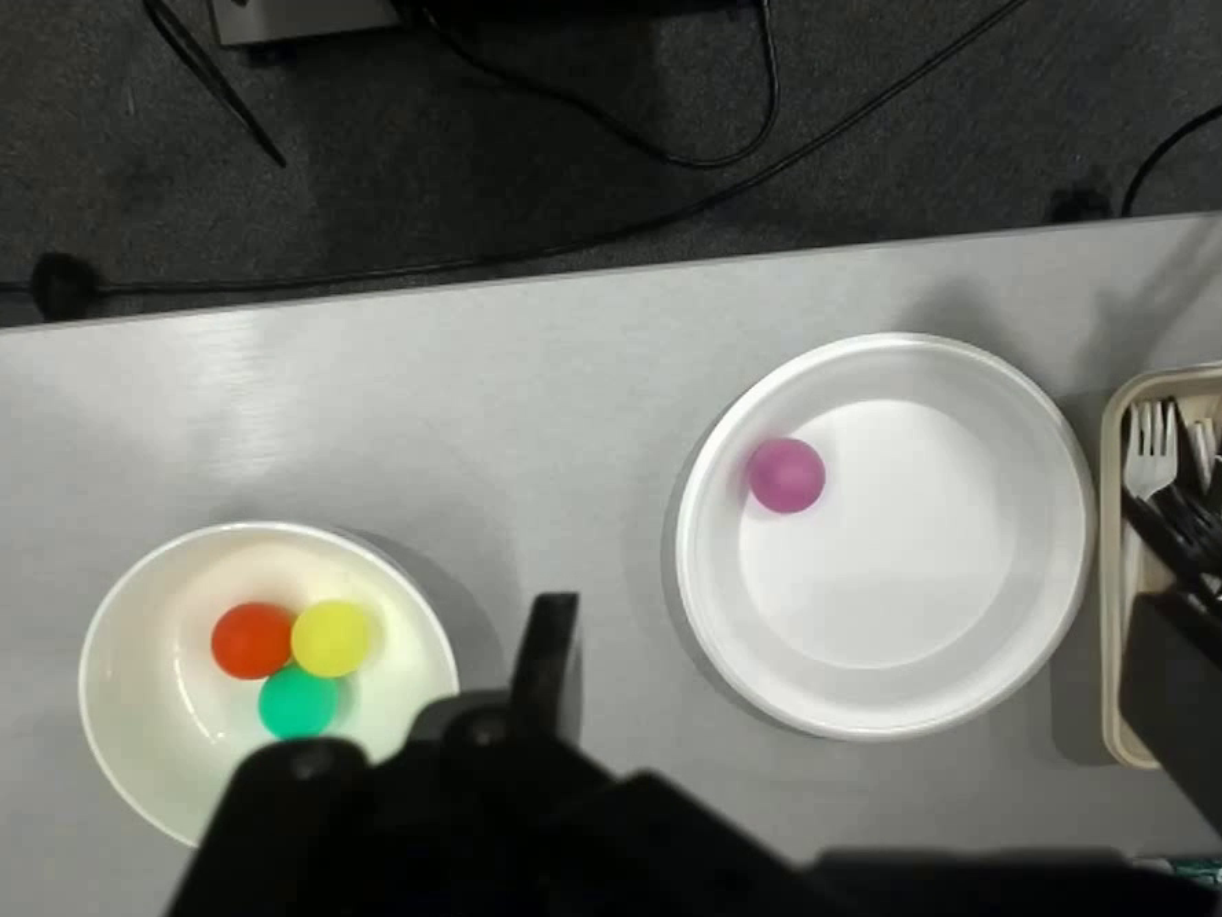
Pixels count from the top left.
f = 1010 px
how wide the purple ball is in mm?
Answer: About 42mm.
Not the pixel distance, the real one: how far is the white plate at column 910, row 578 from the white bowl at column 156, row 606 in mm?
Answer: About 397mm.
